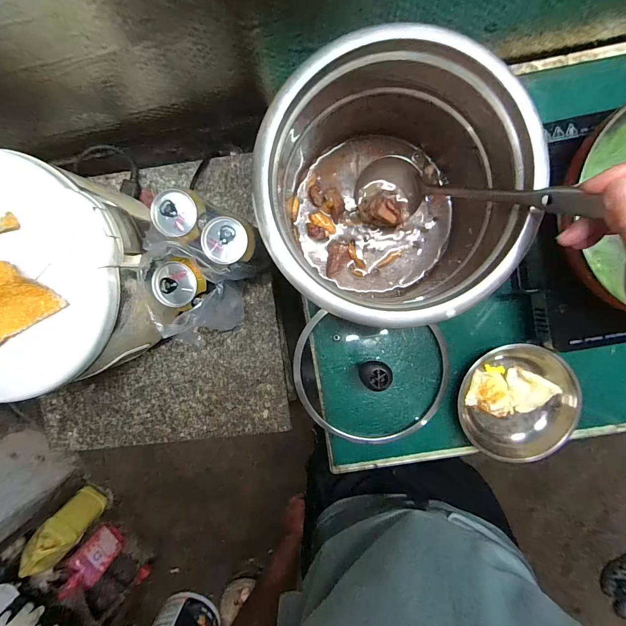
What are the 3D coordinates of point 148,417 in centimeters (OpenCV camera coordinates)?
(-29.5, 18.8, 59.8)

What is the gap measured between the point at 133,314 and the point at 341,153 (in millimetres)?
350

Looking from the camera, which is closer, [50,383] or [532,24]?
[50,383]

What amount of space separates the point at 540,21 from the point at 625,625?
2303 millimetres

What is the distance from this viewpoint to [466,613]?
0.861 feet

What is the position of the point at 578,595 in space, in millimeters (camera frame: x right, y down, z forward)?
(1206, 1283, 1511)

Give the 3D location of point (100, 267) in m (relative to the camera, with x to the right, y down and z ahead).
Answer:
(-0.219, -0.047, 0.343)

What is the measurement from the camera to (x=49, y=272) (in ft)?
1.052

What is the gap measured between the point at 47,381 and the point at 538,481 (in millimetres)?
1908

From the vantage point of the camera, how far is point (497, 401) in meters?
0.526

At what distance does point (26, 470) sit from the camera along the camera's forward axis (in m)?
1.263

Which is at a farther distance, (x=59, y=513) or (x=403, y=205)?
(x=59, y=513)

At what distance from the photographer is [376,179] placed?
45.5 centimetres

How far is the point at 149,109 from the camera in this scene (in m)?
0.469

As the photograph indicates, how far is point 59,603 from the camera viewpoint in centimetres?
122.7

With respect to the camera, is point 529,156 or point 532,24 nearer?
point 529,156

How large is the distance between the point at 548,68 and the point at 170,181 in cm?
62.2

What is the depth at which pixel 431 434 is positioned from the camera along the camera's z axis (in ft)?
1.840

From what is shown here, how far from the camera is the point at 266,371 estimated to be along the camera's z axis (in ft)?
1.879

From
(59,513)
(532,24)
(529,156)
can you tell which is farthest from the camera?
(59,513)

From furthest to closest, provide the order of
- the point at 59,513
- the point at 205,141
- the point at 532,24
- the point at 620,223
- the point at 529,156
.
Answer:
the point at 59,513 > the point at 205,141 > the point at 532,24 > the point at 529,156 > the point at 620,223

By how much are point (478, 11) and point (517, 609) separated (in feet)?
2.020

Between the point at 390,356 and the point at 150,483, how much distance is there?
1540 millimetres
